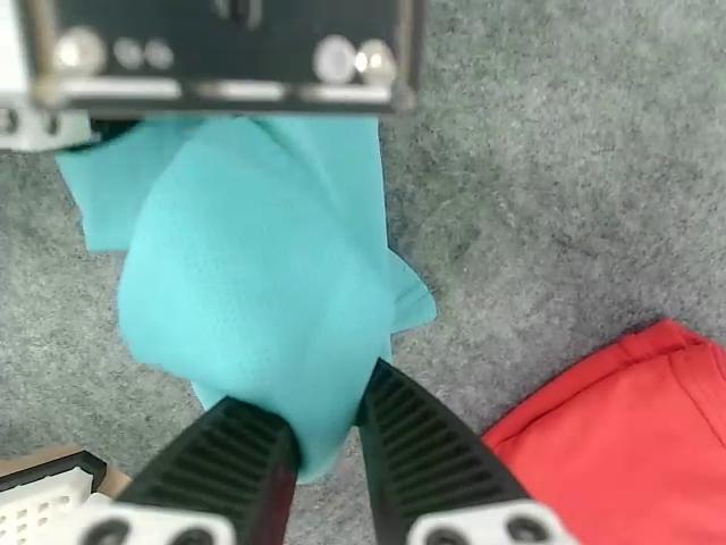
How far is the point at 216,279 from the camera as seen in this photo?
4.17 inches

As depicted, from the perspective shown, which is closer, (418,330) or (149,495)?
(149,495)

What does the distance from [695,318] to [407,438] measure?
243mm

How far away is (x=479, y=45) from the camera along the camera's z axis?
0.223 meters

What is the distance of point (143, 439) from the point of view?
10.30 inches

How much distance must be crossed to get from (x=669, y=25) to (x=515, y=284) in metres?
0.135

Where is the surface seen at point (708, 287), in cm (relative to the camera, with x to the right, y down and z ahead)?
(17.6, 0.8, 27.1)

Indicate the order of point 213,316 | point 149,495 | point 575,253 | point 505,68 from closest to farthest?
point 149,495
point 213,316
point 505,68
point 575,253

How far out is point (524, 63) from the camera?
227 mm

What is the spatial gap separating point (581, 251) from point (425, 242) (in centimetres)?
7.9

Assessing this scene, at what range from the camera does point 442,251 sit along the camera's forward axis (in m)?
0.249

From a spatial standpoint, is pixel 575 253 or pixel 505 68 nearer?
pixel 505 68

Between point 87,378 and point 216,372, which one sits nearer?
point 216,372

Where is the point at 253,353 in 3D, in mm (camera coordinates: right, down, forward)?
(-25, 17, 106)

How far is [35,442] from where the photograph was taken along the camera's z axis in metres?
0.257

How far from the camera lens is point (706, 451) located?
0.265 meters

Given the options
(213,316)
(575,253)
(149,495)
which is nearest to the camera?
(149,495)

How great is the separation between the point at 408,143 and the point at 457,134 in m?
0.023

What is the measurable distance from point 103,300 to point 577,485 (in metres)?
0.260

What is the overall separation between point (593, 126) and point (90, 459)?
0.298 meters

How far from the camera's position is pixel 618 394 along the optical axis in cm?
25.3

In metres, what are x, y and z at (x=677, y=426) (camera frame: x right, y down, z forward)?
(0.152, 0.077, 0.256)

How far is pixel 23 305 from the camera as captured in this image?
0.235 meters
